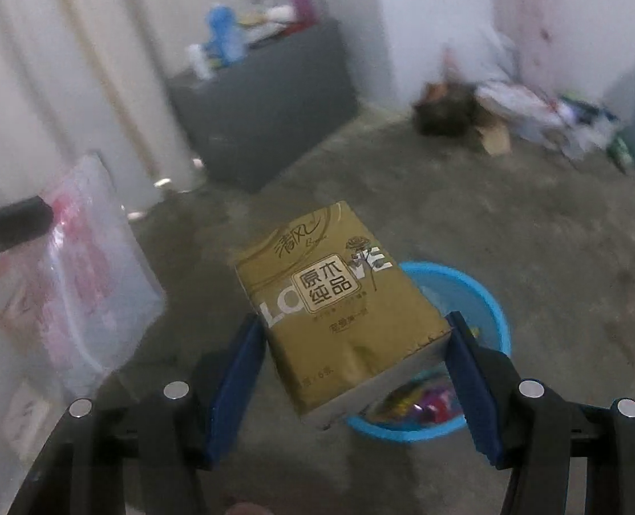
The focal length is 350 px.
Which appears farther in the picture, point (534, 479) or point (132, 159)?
point (132, 159)

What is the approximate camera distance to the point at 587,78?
2.630 feet

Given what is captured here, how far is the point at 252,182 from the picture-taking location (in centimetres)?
103.3

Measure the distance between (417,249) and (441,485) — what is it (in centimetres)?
48.4

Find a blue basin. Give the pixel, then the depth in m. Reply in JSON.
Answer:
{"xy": [484, 310], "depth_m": 0.415}

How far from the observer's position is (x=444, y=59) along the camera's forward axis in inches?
41.00

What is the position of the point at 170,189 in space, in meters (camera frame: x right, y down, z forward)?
(-0.544, -0.238, 1.199)

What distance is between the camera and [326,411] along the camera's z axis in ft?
0.315

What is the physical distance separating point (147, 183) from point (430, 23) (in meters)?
1.131

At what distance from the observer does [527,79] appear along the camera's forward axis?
931 mm

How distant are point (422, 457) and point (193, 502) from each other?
536 millimetres

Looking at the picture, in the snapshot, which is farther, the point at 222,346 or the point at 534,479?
the point at 222,346

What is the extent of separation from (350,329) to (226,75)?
903 mm

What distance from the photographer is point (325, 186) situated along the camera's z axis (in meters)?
0.978

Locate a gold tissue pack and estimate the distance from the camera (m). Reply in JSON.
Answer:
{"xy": [342, 305], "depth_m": 0.105}

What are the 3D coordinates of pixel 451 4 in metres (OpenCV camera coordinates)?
(0.444, -0.882, 0.924)

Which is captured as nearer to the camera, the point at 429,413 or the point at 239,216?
the point at 429,413

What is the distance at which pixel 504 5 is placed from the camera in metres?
0.909

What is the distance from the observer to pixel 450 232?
2.448ft
